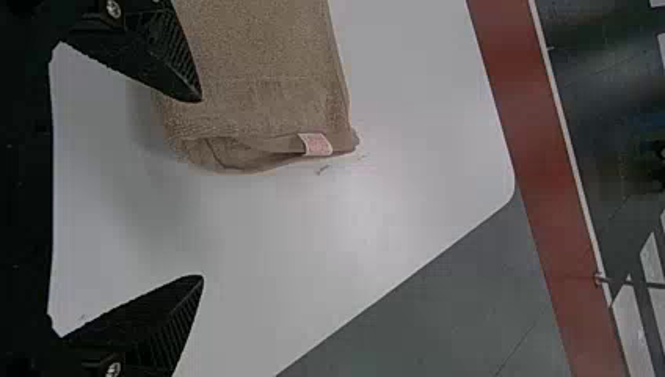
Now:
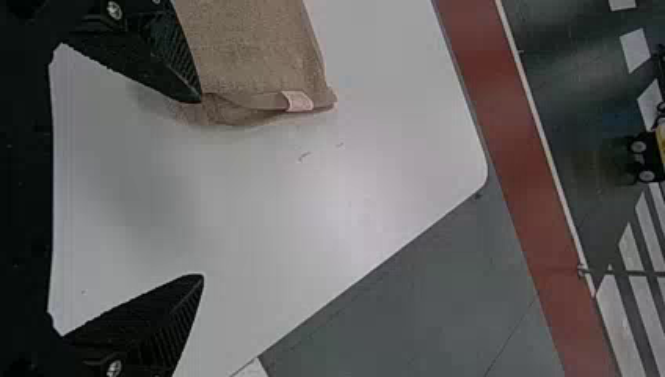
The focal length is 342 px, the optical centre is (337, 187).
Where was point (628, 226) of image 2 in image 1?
[651, 236]
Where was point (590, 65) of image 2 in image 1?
[624, 65]
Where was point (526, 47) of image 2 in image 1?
[556, 44]
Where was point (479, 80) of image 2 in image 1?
[504, 78]
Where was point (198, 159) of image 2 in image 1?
[209, 174]
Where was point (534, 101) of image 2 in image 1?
[560, 101]
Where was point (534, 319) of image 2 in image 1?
[545, 327]
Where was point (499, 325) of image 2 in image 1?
[509, 331]
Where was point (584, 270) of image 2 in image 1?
[601, 279]
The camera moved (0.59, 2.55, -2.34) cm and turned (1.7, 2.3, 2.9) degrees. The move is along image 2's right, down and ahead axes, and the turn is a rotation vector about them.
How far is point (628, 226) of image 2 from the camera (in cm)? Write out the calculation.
In image 1: (651, 236)
Lens distortion: small
Corrected for the turn = (651, 236) rotated by (-1.7, -2.3, -2.9) degrees = (630, 229)
Parallax in y = 229 - 226 = 3 px, too small to triangulate
Estimated depth ≈ 369.1 cm
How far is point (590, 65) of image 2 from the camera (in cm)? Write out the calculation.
In image 1: (624, 65)
Lens distortion: small
Corrected for the turn = (624, 65) rotated by (-1.7, -2.3, -2.9) degrees = (593, 67)
Parallax in x = 593 - 590 = 3 px, too small to triangulate
Estimated depth ≈ 383.2 cm
